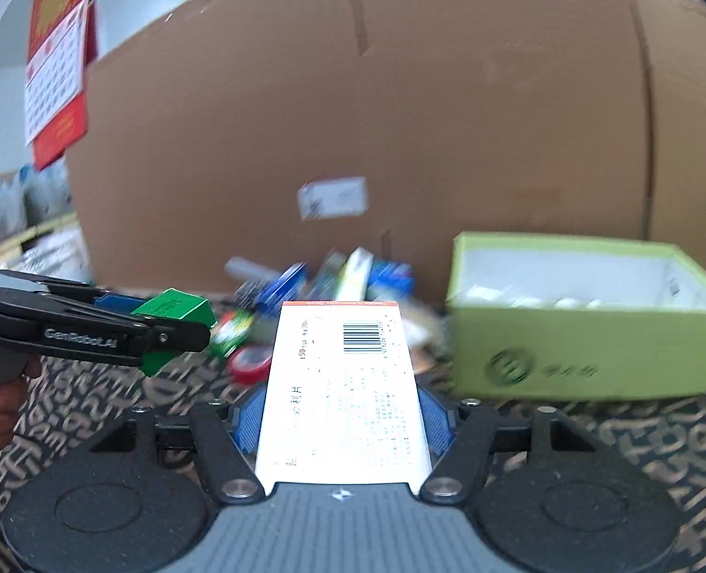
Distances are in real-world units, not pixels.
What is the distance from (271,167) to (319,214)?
90 millimetres

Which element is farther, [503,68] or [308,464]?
[503,68]

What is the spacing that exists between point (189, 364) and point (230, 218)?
222 mm

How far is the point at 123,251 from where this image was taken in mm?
569

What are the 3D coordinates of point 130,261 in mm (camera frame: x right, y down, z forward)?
(-427, -53, 570)

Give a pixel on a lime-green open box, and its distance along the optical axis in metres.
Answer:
[578,356], 0.213 metres

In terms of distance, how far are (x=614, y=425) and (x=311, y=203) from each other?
0.401 m

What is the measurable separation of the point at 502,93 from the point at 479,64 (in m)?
0.039

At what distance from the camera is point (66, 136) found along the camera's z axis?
1.664 ft

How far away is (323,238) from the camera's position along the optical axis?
1.440 ft

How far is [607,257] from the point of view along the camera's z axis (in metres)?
0.315

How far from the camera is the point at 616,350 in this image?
0.655 feet

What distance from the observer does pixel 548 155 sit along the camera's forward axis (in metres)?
0.320

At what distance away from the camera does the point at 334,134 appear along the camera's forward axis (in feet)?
1.250

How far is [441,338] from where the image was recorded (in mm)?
343

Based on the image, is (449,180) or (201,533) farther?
(449,180)

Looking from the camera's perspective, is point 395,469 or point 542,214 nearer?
point 395,469

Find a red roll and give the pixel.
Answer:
(253, 363)

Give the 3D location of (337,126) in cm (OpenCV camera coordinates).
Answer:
(-1.6, -18.8, 37.6)
